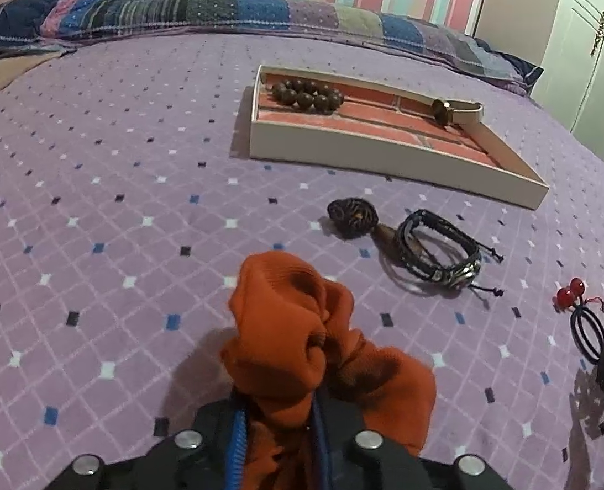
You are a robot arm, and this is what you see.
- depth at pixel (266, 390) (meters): 0.09
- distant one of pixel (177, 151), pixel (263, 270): pixel (177, 151)
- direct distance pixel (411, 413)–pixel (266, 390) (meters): 0.05
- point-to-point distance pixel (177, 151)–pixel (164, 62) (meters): 0.42
